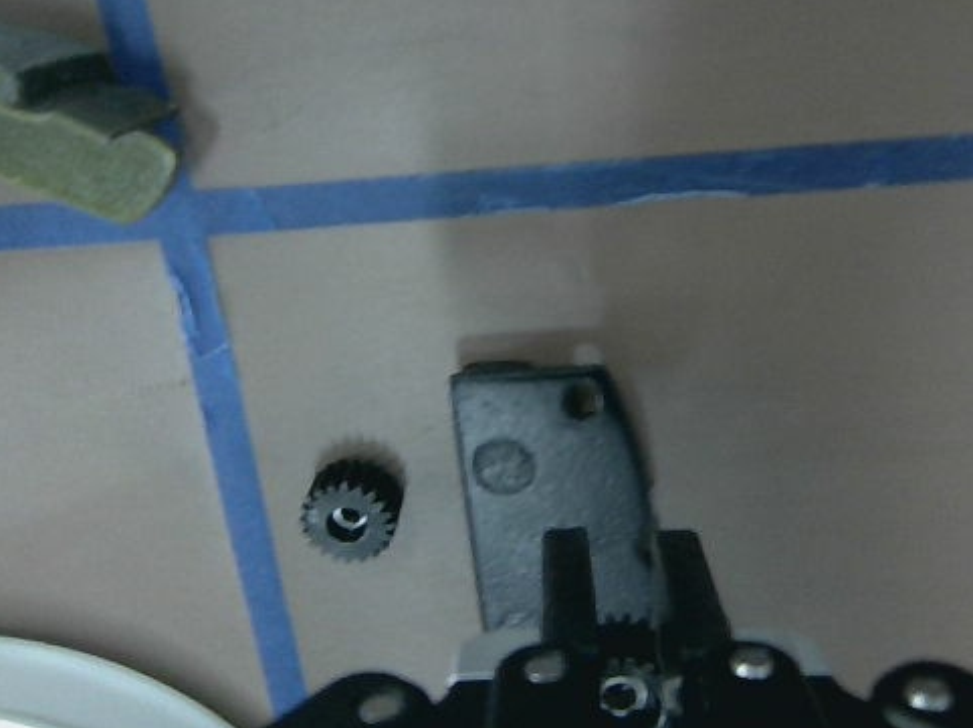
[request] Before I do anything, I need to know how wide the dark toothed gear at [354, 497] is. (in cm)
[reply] 2.1
